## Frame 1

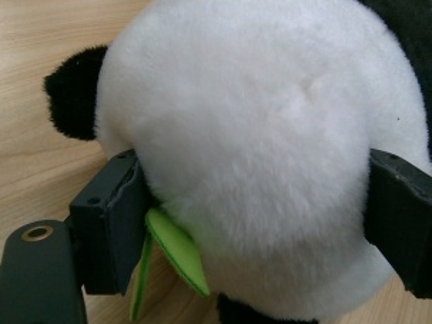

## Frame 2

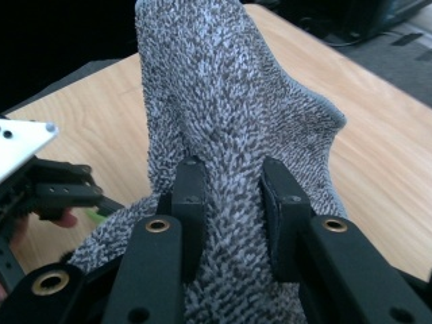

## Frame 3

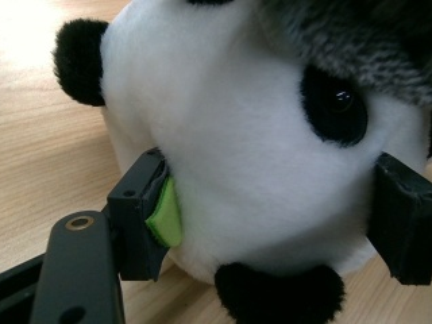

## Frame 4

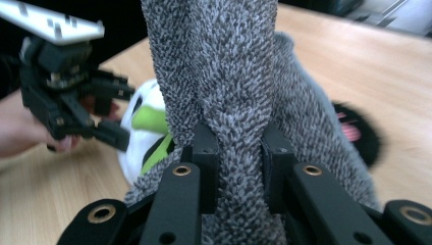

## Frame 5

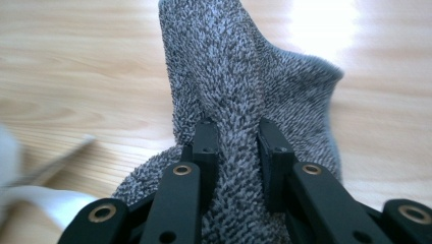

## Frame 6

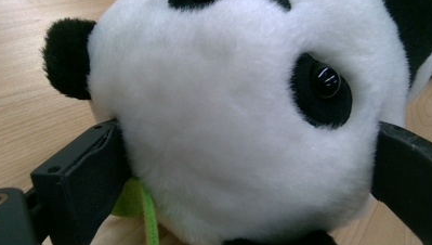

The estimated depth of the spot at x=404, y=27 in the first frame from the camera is 4.5 inches.
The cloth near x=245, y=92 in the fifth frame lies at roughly 3.6 inches from the camera.
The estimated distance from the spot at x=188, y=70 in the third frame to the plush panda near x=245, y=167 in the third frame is 1.4 inches.
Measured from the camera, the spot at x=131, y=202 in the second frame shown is 12.2 inches away.
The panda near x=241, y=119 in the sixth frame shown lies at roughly 2.8 inches from the camera.
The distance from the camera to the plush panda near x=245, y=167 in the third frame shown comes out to 3.6 inches.
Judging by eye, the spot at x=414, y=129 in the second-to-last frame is 5.7 inches from the camera.
